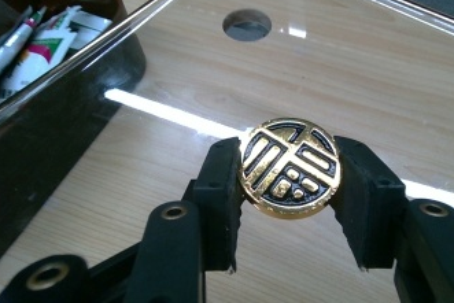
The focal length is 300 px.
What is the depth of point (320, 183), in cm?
8.3
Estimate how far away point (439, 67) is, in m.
0.28
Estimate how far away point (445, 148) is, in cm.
23.6
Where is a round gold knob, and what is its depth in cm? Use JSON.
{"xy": [288, 176], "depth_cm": 8.4}
